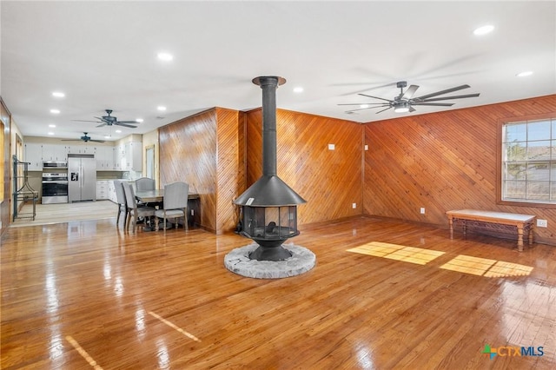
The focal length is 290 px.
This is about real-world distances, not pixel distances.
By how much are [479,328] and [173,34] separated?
361 cm

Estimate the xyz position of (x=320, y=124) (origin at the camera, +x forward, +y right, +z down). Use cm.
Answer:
(662, 97, -139)

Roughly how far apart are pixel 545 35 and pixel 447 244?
10.6 ft

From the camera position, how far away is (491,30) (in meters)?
2.64

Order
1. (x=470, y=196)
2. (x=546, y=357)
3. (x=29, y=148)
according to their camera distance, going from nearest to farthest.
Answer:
(x=546, y=357) < (x=470, y=196) < (x=29, y=148)

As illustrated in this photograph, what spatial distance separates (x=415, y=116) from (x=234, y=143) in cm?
417

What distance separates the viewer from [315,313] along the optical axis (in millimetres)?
2516

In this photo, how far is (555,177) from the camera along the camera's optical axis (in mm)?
4922

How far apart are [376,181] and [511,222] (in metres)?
3.13

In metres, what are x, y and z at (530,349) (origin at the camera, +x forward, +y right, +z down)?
(1.99, 1.74, 1.14)

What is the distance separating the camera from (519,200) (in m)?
5.26

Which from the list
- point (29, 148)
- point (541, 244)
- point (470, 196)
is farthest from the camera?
point (29, 148)

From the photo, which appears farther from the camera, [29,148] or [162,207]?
[29,148]

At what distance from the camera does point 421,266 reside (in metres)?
3.75

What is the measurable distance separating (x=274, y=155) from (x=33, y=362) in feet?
10.1

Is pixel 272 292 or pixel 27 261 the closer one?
pixel 272 292

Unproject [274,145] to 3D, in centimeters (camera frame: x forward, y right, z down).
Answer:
(402, -4, -55)

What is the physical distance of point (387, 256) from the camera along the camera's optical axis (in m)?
4.17

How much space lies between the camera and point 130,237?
5.38 metres

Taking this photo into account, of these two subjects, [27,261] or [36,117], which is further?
[36,117]

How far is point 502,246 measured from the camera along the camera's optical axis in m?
4.72

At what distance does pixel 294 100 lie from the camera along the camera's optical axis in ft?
16.9

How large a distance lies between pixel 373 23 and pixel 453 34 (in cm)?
83
